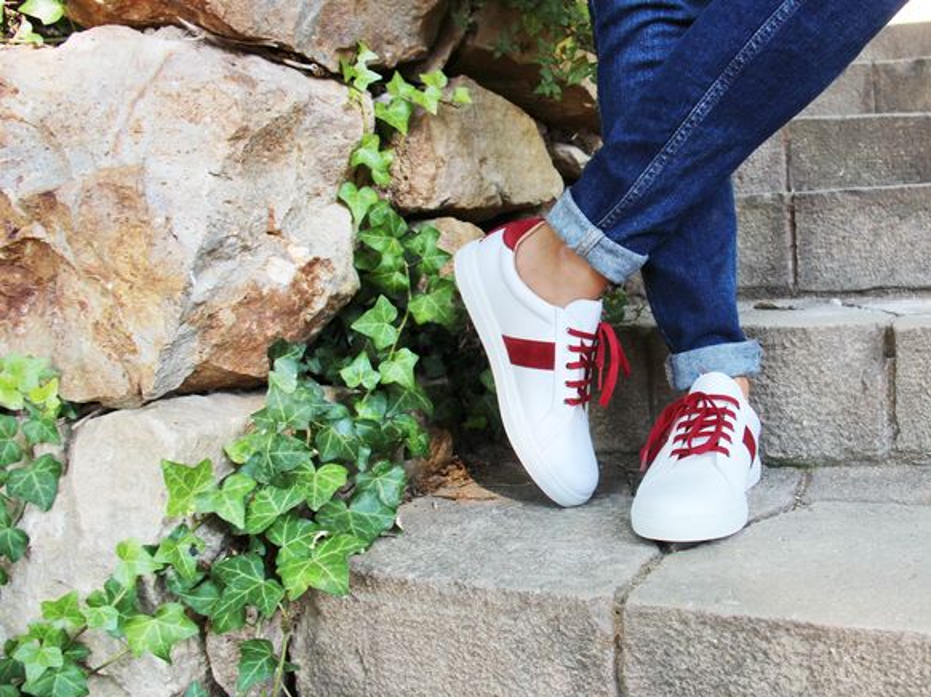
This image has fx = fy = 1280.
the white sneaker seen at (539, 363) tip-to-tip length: 0.3 meters
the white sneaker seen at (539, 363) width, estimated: 0.1 meters
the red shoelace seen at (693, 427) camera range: 1.2 meters
